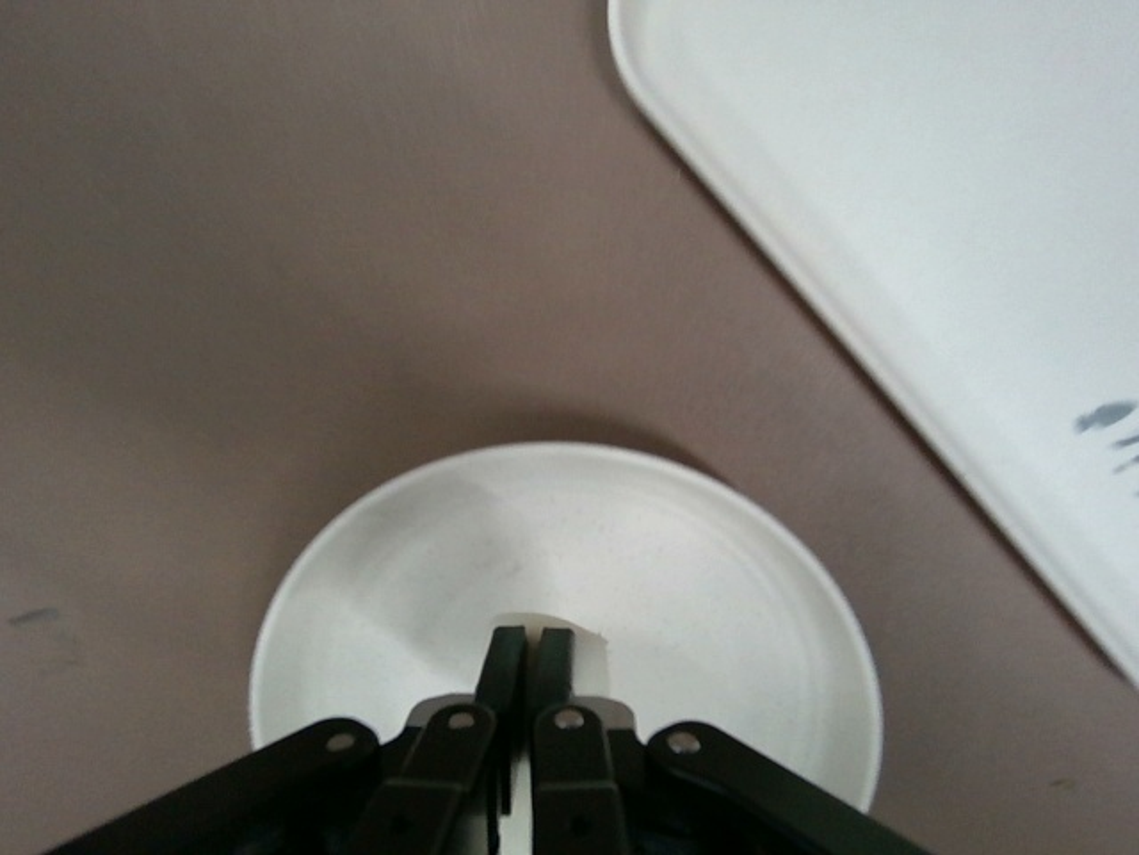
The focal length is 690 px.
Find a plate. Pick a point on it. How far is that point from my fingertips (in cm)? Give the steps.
Where the fingertips would meet: pixel (531, 696), depth ≈ 16.4 cm
Plate: pixel (705, 615), depth ≈ 21.9 cm
Forward = object depth − fingertip depth = 21.9 − 16.4 = 5.5 cm
Right of the fingertips ≈ 5.2 cm
Down from the fingertips ≈ -0.5 cm
Total distance = √(forward² + right² + down²) = √(5.5² + 5.2² + (-0.5)²) = 7.6 cm
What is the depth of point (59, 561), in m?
0.24
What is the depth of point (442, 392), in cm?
21.5
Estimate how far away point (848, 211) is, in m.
0.19
